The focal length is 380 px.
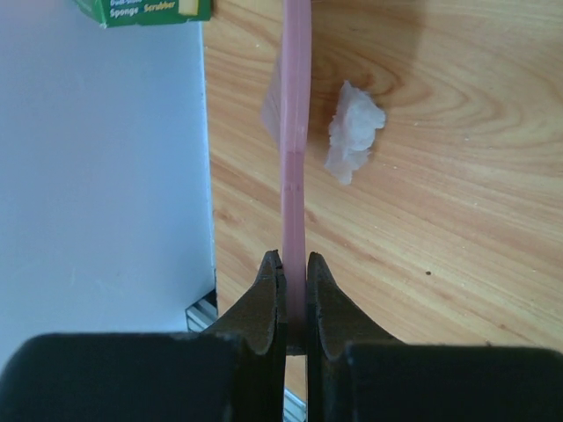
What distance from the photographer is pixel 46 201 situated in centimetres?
31.6

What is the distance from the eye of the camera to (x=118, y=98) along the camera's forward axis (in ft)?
1.051

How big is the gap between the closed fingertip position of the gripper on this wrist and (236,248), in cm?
23.9

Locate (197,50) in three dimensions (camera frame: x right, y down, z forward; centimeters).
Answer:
(-7.5, -14.5, 34.8)

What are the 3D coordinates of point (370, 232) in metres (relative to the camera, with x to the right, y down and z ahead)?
(0.062, 0.015, 0.261)

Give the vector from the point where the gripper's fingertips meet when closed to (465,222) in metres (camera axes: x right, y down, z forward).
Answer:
(0.099, -0.012, 0.063)

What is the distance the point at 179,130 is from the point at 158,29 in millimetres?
93

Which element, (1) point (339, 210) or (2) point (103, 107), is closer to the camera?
(1) point (339, 210)

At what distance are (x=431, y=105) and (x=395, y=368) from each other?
0.192 metres

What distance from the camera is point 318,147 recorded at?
0.258 m

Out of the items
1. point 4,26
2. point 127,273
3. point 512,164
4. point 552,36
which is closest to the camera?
point 552,36

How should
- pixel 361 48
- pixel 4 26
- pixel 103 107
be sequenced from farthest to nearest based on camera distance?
pixel 103 107
pixel 4 26
pixel 361 48

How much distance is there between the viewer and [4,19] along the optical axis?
24.4 cm

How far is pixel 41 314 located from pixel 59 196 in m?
0.121

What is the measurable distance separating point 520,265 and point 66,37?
32.7 centimetres

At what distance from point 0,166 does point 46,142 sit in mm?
34

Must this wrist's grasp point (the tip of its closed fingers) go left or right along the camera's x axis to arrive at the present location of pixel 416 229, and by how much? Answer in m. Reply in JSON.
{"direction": "right", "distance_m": 0.078}

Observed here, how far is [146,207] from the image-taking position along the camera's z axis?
39.7 centimetres

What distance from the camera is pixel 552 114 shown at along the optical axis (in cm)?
16.3

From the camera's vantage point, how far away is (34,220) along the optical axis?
31.6 cm

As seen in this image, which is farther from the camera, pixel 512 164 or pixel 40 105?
pixel 40 105

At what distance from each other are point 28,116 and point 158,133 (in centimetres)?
10.8

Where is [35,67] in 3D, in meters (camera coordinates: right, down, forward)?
(-0.168, -0.098, 0.268)

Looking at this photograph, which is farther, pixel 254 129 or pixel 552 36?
pixel 254 129

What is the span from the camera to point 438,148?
0.204 metres

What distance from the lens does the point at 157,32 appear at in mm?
318

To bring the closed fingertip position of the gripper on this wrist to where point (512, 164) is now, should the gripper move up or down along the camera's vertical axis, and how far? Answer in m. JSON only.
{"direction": "up", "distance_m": 0.042}
